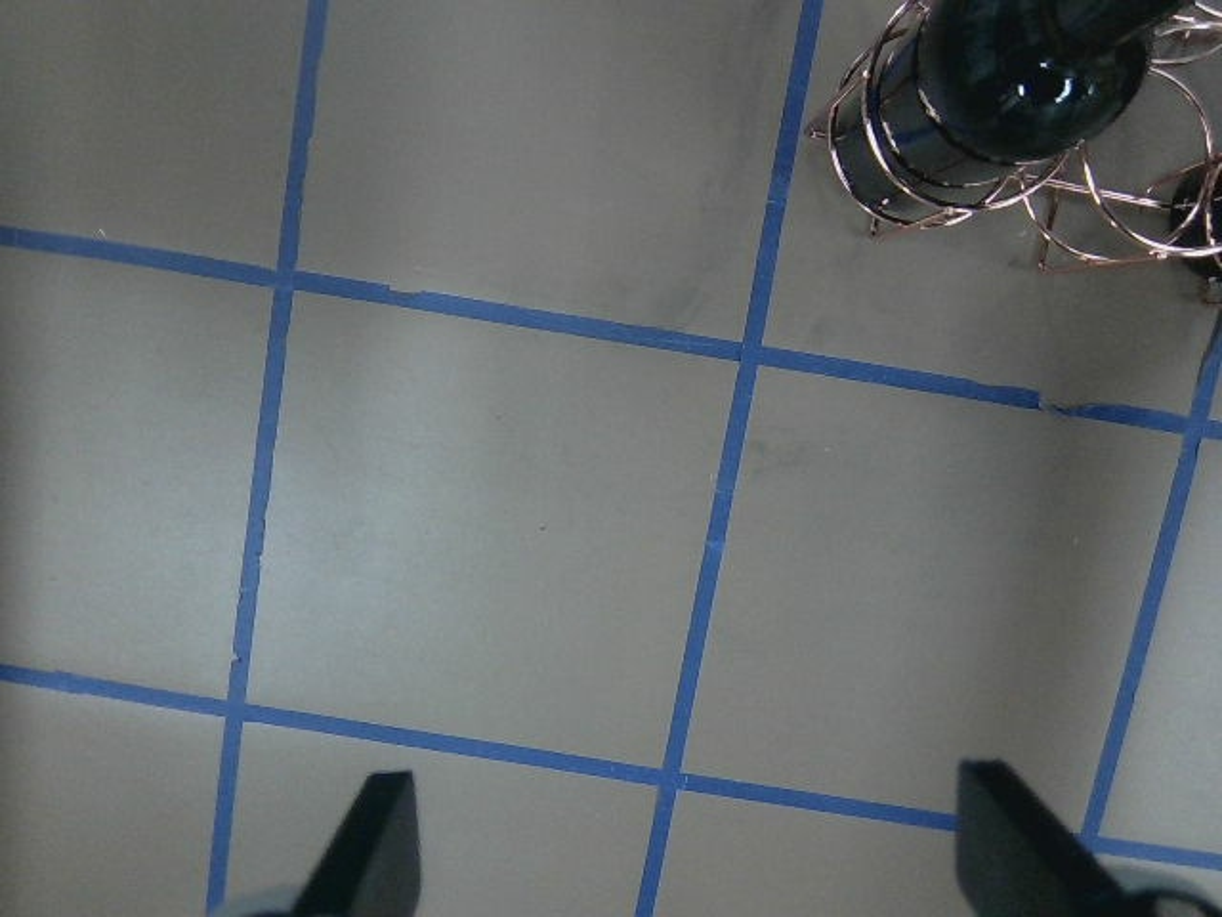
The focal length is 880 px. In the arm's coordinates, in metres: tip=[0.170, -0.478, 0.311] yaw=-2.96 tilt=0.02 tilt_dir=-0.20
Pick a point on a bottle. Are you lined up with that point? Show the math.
Bottle: pixel (995, 86)
Where the gripper would land: (651, 517)
Gap right in the image ~ 0.111 m
Gap up in the image ~ 0.165 m
Image right, in the arm's axes = (cos(yaw), sin(yaw)) = (cos(-2.96), sin(-2.96)) = (-0.984, -0.181)
Image up, in the arm's axes = (-sin(yaw), cos(yaw)) = (0.181, -0.984)
Move = gap right * image right + gap up * image up = 0.111 * (-0.984, -0.181) + 0.165 * (0.181, -0.984) = (-0.079, -0.182) m
Target = tip + move = (0.170, -0.478) + (-0.079, -0.182) = (0.091, -0.660) m
Distance to move = sqrt((-0.079)**2 + (-0.182)**2) = 0.198 m
Lined up (within 0.02 m)? 0.198 >= 0.02, so no
